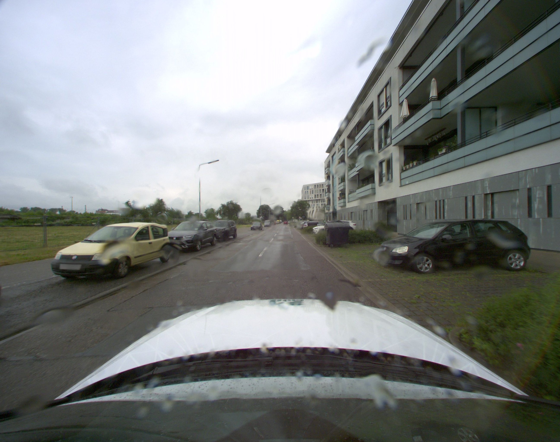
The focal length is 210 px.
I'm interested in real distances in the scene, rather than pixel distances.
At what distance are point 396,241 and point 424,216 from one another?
10.8m

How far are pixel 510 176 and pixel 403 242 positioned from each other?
7.36 meters

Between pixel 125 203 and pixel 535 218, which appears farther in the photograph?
pixel 125 203

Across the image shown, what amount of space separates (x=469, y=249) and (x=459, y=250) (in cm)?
22

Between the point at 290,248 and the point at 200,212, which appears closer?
the point at 290,248

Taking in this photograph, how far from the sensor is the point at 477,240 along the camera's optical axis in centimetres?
587

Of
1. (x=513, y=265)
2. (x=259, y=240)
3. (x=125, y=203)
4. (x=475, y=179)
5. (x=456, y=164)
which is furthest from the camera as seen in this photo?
(x=125, y=203)

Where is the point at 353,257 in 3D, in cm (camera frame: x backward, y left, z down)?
(-909, -304, 162)

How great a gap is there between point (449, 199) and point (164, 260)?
15.7 meters

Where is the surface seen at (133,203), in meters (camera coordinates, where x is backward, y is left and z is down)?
(-67.44, 48.37, -5.18)

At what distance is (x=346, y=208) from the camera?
34.3m

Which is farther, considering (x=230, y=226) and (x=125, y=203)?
(x=125, y=203)

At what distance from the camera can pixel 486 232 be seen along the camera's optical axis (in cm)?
651

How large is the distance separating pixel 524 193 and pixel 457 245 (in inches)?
247

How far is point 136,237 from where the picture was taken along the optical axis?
667cm

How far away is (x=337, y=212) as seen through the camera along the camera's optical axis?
40794 millimetres

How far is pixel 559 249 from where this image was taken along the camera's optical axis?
765 cm

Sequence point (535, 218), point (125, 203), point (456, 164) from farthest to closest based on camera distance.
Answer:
point (125, 203) > point (456, 164) > point (535, 218)

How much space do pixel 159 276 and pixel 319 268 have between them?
16.9 ft

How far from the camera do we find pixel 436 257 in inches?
229

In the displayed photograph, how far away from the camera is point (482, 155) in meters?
10.7

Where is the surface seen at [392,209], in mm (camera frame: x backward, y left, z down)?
(-22657, -11750, -1087)

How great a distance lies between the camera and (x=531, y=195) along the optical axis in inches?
335
